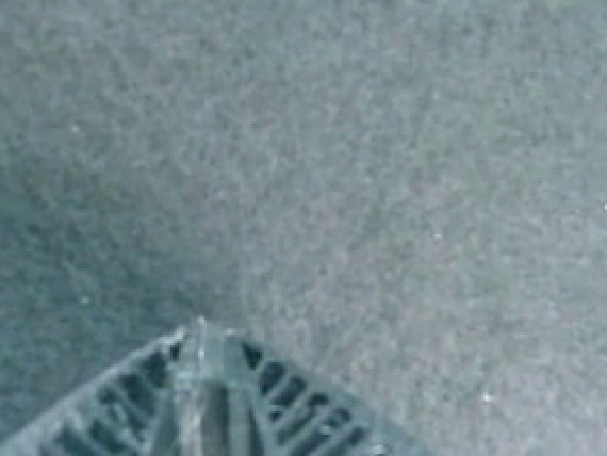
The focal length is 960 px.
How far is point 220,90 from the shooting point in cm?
14.3

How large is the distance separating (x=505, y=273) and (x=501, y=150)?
19 millimetres

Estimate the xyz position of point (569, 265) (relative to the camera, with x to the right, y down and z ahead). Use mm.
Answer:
(41, 6, 149)

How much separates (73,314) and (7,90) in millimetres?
34

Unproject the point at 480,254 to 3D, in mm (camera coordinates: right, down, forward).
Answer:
(27, 4, 147)

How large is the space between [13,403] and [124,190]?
3.4cm

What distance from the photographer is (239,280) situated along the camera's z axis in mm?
141

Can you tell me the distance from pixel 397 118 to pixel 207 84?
0.03 meters

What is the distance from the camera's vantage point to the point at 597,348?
148 mm

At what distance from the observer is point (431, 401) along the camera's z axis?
144mm

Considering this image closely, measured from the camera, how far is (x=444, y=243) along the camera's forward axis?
0.15 meters

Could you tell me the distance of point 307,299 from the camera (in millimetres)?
142

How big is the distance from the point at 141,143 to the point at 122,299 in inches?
0.90

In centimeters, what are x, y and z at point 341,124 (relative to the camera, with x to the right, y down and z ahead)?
(0.6, -1.6, 14.5)

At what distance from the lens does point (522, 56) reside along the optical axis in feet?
0.49

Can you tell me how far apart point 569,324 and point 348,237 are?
3.7cm

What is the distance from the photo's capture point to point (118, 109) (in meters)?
0.14

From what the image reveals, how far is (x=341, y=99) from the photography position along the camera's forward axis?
0.14 metres
